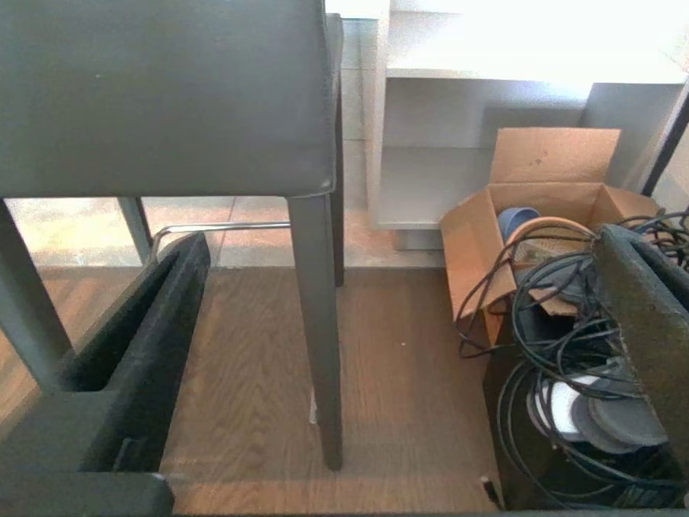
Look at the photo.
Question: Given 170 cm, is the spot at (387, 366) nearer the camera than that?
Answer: Yes.

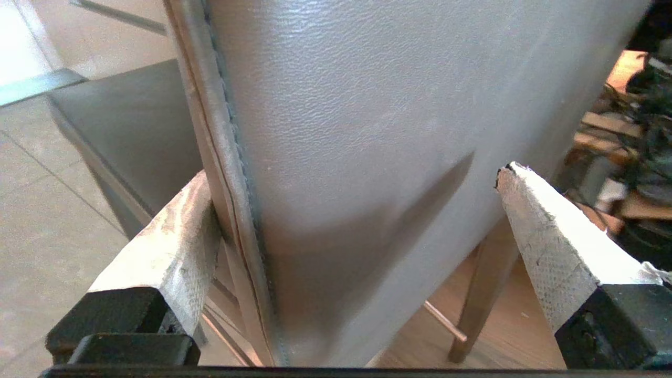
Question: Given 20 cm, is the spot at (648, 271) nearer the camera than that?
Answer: Yes.

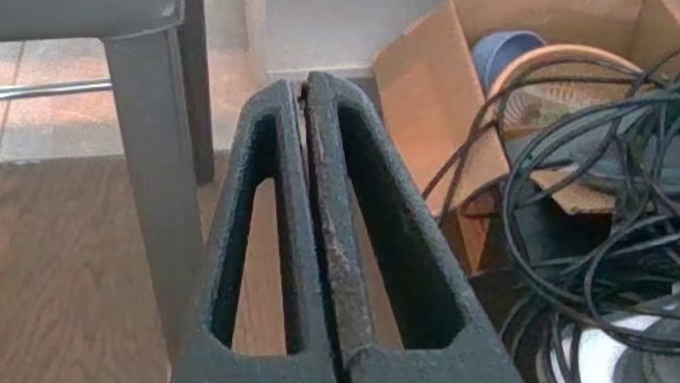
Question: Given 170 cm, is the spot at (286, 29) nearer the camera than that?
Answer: Yes.

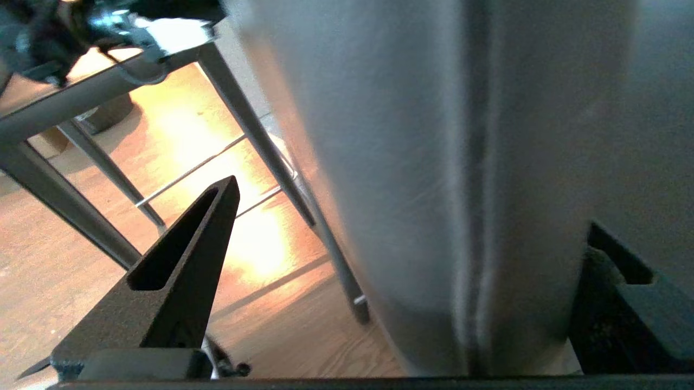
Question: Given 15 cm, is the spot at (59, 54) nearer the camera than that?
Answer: No.

